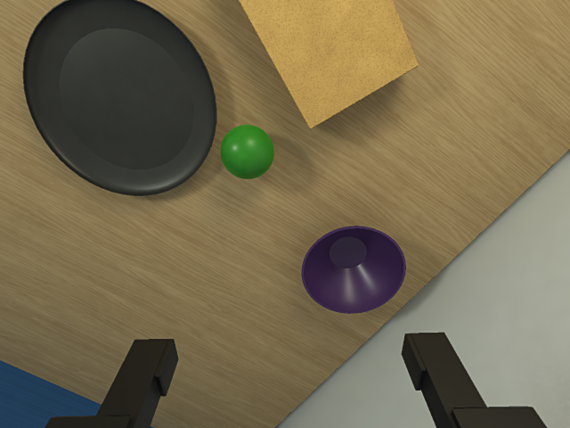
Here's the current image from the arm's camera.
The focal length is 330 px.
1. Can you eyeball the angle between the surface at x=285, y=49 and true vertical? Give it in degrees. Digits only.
90
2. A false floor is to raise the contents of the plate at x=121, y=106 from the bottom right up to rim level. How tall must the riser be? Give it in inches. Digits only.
0.6
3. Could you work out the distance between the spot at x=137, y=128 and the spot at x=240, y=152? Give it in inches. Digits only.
6.3
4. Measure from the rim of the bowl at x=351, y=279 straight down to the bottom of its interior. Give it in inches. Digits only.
2.1
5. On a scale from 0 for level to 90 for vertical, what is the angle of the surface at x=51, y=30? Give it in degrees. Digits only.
25
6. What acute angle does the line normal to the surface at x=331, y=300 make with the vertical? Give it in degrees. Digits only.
60
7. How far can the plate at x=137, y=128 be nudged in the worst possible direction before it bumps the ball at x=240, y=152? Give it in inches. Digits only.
0.6
